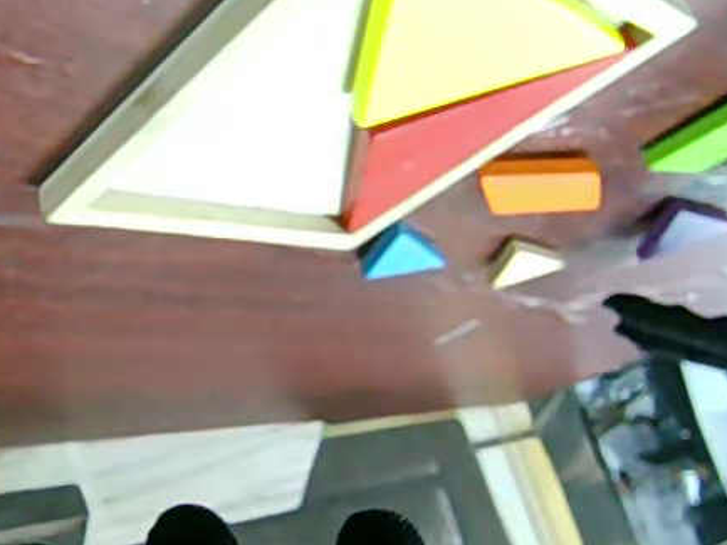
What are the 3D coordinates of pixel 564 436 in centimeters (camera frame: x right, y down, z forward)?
(25.8, 22.1, 128.8)

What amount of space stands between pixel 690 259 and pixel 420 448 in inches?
15.81

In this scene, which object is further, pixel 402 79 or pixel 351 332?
pixel 351 332

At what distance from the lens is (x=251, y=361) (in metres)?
0.588

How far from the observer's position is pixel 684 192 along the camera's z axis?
1.842 feet

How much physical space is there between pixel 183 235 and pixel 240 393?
306 mm

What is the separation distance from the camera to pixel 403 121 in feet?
1.049

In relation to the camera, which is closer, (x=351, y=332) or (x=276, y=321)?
(x=276, y=321)

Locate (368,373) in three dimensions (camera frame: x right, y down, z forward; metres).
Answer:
(0.000, 0.080, 0.739)

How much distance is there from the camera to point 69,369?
480 mm

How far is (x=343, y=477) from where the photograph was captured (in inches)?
35.28

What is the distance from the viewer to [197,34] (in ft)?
0.810

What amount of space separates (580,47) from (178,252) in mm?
172

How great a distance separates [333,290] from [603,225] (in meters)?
0.166

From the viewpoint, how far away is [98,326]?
17.05 inches

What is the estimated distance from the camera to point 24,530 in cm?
58.6

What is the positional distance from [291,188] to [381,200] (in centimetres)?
4.0

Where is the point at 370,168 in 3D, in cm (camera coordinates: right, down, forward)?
(0.1, -3.8, 34.1)

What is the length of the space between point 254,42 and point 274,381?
43.6 cm

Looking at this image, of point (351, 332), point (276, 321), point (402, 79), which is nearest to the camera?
point (402, 79)

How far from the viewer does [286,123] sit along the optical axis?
0.307 metres

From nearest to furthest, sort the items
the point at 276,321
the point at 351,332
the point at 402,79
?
1. the point at 402,79
2. the point at 276,321
3. the point at 351,332
